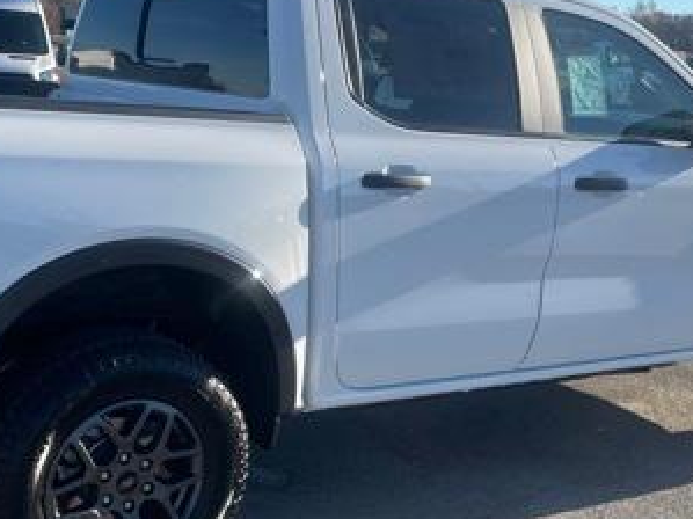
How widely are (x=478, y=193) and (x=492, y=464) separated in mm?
1440

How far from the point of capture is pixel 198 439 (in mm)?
3523

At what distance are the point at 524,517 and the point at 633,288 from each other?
0.98 meters

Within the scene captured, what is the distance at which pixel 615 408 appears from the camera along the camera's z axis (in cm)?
587

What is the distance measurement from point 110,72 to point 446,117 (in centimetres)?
152

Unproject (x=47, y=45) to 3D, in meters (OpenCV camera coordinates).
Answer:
(-4.50, -3.22, 18.01)

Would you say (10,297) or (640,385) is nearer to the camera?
(10,297)

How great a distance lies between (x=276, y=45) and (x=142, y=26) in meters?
1.06

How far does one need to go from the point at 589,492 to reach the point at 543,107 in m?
1.53

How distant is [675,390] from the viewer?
6.30 m

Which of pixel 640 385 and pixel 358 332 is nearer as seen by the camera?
pixel 358 332

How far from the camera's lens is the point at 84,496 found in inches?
133

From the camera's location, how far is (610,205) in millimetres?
4441

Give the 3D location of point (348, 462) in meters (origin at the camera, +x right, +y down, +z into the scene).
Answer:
(0.01, 0.84, 4.89)

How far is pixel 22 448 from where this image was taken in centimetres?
317

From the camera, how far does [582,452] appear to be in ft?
17.0

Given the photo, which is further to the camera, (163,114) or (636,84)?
(636,84)

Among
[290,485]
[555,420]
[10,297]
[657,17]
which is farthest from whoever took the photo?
[657,17]

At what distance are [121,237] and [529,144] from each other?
5.32 feet

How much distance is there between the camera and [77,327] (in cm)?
343

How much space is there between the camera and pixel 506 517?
438cm

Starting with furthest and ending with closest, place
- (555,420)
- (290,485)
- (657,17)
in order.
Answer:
(657,17) > (555,420) > (290,485)

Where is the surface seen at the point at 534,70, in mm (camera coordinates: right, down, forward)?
(669, -671, 4339)
